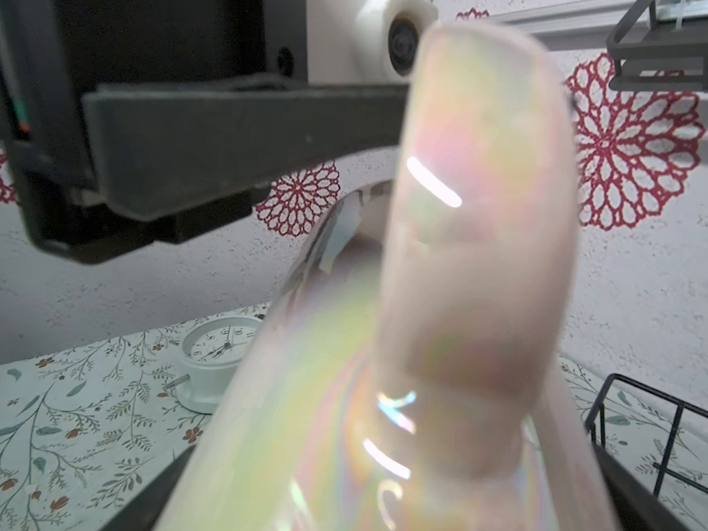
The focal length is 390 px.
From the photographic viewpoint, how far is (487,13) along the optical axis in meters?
0.59

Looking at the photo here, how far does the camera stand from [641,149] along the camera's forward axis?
17.01 inches

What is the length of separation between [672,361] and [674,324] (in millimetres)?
44

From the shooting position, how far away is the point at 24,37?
0.215 feet

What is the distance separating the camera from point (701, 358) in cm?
41.5

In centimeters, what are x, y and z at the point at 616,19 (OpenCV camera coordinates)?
(30.2, -26.4, 40.2)

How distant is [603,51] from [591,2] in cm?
5.8

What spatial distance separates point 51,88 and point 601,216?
57.1cm

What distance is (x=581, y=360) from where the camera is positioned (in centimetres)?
54.6

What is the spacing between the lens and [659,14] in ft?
1.19

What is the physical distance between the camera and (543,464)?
0.07m

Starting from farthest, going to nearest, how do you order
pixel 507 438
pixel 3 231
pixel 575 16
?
pixel 3 231 → pixel 575 16 → pixel 507 438

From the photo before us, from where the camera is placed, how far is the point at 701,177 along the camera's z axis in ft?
1.26

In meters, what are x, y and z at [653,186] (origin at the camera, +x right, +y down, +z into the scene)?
(0.363, -0.089, 0.427)

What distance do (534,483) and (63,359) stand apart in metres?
0.62

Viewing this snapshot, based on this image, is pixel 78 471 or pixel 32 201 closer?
pixel 32 201

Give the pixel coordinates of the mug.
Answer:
(385, 450)

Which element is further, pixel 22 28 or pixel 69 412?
pixel 69 412
